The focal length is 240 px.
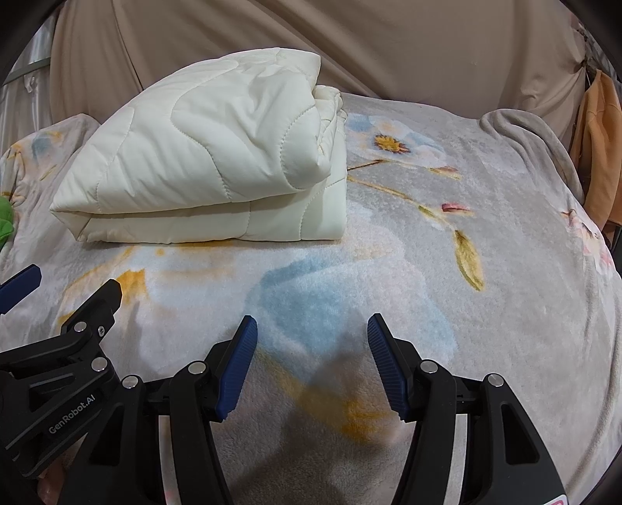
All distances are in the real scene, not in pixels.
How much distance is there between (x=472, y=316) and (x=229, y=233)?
0.17 metres

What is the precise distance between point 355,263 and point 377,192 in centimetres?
10.4

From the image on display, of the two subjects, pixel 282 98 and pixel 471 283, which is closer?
pixel 282 98

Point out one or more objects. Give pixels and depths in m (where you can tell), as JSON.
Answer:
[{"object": "comforter", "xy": [210, 155], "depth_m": 0.107}, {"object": "blanket", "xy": [486, 311], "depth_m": 0.130}, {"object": "orange cloth", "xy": [599, 155]}]

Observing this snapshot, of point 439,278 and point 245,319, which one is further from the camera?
point 439,278

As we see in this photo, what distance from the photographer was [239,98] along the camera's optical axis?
10.9cm

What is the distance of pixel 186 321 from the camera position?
0.12 metres

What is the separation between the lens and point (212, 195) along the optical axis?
0.402 feet

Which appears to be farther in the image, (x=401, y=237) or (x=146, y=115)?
(x=401, y=237)

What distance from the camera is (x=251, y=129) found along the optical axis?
4.18 inches

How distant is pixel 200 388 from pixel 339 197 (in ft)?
0.45

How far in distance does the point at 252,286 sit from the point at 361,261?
0.07 m

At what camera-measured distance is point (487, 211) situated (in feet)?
0.72

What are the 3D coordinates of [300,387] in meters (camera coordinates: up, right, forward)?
(-0.057, -0.005, 0.099)

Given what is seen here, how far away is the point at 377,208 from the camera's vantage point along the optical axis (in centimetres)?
20.3

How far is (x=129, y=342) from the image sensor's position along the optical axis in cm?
10.2

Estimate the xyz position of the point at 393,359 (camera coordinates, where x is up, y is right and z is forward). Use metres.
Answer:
(-0.036, 0.030, 0.080)

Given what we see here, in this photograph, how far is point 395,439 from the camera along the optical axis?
0.08m
